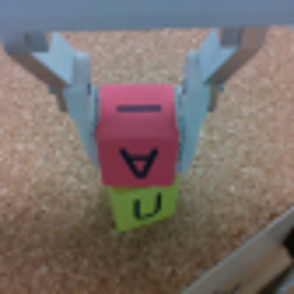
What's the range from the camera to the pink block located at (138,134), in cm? 16.0cm
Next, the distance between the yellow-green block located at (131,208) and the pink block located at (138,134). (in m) 0.046m
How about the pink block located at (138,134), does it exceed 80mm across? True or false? false
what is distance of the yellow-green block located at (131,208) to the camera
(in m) 0.188m
